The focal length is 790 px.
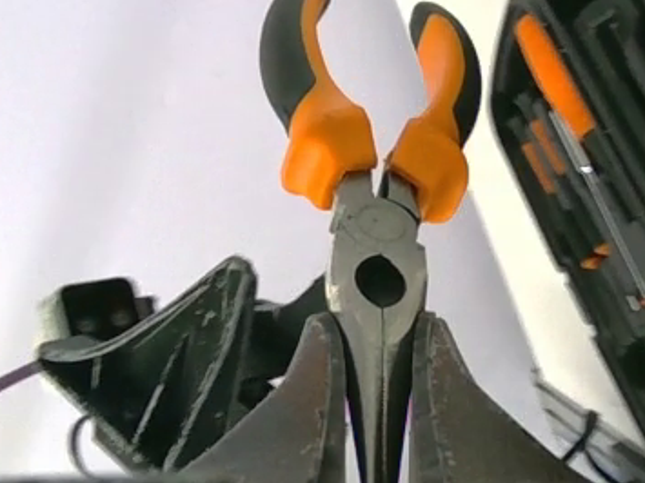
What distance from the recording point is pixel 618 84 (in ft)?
0.95

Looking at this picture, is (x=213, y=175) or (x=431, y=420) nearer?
(x=431, y=420)

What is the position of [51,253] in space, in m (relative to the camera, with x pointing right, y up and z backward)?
(-0.266, -0.011, -0.787)

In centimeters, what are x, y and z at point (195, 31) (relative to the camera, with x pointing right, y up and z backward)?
(-12.8, 20.9, -78.5)

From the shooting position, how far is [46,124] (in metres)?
0.78

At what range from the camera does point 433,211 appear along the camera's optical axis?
171mm

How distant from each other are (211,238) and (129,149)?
11.8 centimetres

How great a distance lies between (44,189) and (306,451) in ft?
2.48

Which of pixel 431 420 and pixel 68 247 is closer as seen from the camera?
pixel 431 420

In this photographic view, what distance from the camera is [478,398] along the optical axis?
9.5 cm

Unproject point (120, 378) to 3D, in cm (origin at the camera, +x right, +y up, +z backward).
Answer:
(-7.8, -5.3, -30.8)

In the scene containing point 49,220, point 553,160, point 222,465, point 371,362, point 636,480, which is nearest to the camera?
point 222,465

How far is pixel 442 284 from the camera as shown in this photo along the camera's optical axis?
792 mm

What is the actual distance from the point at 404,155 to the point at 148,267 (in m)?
0.65

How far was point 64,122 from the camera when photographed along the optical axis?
783 millimetres

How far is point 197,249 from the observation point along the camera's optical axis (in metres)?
0.79

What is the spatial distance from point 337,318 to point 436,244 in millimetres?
663

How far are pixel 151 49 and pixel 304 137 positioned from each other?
659 mm

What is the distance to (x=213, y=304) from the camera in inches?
10.78

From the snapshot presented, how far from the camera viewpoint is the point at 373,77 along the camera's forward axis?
0.79m

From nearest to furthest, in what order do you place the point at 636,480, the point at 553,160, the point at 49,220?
the point at 553,160, the point at 636,480, the point at 49,220

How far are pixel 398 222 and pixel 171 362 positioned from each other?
0.16m

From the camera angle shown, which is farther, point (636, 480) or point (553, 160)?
point (636, 480)
